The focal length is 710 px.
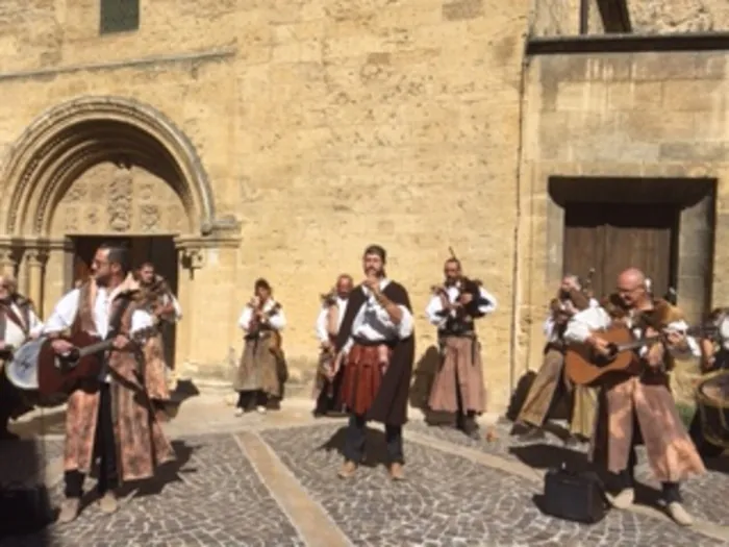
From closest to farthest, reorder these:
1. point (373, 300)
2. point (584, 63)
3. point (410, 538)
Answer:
point (410, 538), point (373, 300), point (584, 63)

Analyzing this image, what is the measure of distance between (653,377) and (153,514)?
3.45 metres

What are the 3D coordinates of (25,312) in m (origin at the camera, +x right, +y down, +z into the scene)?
(-3.21, 0.36, 6.68)

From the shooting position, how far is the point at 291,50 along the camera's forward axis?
8.98 meters

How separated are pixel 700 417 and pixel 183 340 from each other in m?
6.61

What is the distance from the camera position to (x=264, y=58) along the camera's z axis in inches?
358

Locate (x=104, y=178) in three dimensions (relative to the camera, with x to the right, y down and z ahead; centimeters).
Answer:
(-386, -141, 1048)

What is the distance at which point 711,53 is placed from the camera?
24.5 feet

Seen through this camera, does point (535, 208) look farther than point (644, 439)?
Yes

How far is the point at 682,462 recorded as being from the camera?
4602mm

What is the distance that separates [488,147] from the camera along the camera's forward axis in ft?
26.5

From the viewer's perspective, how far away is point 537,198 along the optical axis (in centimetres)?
795

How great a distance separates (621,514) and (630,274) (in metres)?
1.63

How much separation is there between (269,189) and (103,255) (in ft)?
15.2

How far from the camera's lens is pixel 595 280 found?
320 inches

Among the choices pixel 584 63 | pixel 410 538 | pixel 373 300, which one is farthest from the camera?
pixel 584 63

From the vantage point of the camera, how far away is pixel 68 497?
15.0 feet

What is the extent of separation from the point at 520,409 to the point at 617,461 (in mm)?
3081

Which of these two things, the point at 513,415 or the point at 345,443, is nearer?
the point at 345,443

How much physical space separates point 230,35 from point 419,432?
569 centimetres

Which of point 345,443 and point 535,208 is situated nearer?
point 345,443

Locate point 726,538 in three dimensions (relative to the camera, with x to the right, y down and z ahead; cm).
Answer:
(227, 166, 442)

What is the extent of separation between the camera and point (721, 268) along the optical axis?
24.6 ft
